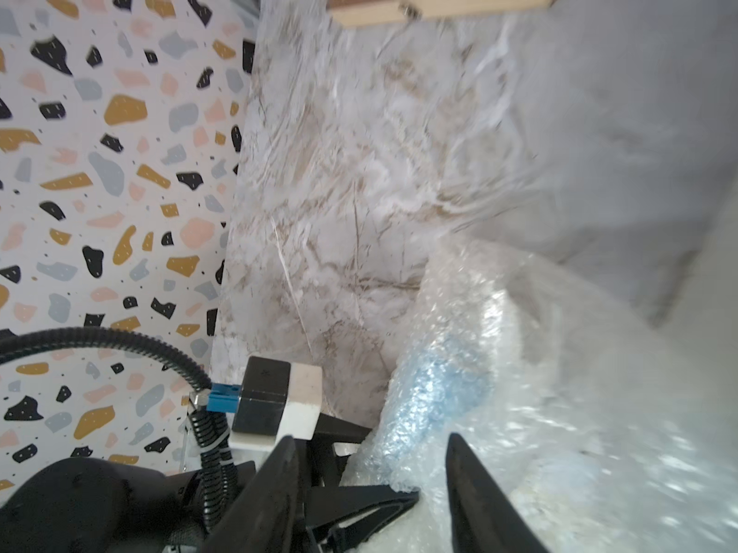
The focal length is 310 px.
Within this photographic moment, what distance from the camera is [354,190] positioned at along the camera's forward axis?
0.334 meters

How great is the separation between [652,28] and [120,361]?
0.775 meters

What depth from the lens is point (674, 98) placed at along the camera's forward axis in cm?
16.2

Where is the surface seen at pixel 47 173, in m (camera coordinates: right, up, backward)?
(-0.475, 0.142, -0.460)

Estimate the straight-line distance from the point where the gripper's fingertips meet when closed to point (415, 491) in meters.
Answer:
0.147

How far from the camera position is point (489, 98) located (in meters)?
0.235

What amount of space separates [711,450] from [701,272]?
0.079 m

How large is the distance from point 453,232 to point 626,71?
13.3cm

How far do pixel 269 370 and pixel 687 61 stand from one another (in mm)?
277

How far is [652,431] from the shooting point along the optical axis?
0.525ft

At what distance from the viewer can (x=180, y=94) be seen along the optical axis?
54.5 cm

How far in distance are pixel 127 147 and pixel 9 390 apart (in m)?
0.394

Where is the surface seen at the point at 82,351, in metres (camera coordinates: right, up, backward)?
(-0.484, -0.118, -0.527)

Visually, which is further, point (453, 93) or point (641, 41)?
point (453, 93)

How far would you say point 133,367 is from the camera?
58.1cm

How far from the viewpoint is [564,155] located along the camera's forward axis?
0.197 meters

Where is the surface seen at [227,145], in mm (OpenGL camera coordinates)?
(-278, 240, -611)

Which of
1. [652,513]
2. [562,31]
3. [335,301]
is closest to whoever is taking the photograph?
[652,513]

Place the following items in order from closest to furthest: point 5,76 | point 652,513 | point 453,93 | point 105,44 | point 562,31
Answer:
point 652,513, point 562,31, point 453,93, point 5,76, point 105,44

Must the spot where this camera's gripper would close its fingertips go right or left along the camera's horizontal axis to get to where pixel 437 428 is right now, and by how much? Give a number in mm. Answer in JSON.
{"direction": "right", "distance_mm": 41}

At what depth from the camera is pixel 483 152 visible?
0.772 ft

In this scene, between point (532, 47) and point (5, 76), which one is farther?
point (5, 76)

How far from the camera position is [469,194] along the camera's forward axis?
0.241 meters

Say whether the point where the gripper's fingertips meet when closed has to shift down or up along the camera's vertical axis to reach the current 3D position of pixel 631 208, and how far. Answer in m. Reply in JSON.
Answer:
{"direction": "up", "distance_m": 0.086}

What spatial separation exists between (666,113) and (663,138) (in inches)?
0.50

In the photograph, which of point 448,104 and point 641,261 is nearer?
point 641,261

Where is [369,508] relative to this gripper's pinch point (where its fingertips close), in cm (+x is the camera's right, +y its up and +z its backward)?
(-0.1, -9.2, -10.8)
